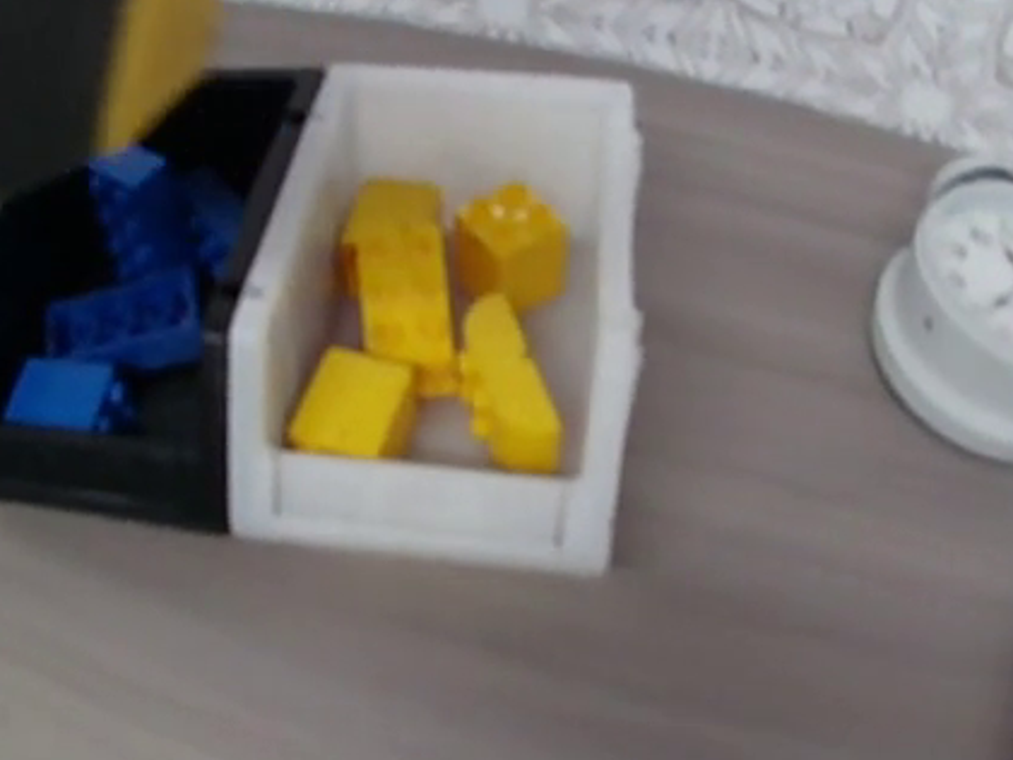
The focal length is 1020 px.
Estimate the true distance between the yellow brick at (359, 400) and the white container at (460, 131). Measure in inches. Answer in JSON.
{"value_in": 4.8}

Grasp planning: width of the white container at (460, 131)? Measure in inches. Answer in JSON.
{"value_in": 4.8}

nearer the camera? the white container at (460, 131) or the yellow brick at (359, 400)
Answer in JSON.
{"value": "yellow brick"}

Determine the distance from the black container at (32, 251) to the blue lego at (58, 393). Measure in inches. Answer in JSON.
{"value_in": 2.6}

If I'm looking through this camera, how far away is the black container at (32, 251)? Measure in inches. Answer in JSON.
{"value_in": 14.0}

